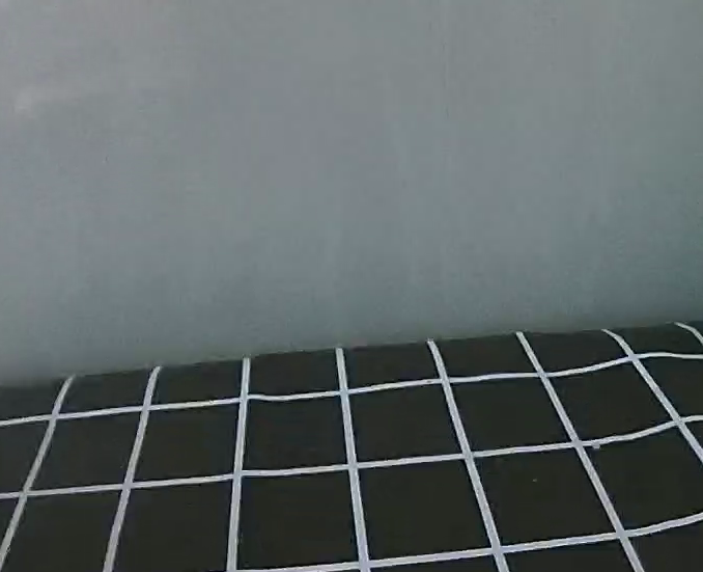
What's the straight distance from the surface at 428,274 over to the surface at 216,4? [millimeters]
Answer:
roughly 149 mm
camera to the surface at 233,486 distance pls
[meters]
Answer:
It's about 0.250 m away.
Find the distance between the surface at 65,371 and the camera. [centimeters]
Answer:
35.5 cm from the camera.
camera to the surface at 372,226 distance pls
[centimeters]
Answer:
Estimated at 33.7 cm.
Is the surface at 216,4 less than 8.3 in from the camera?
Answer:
no
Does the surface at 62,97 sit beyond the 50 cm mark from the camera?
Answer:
no
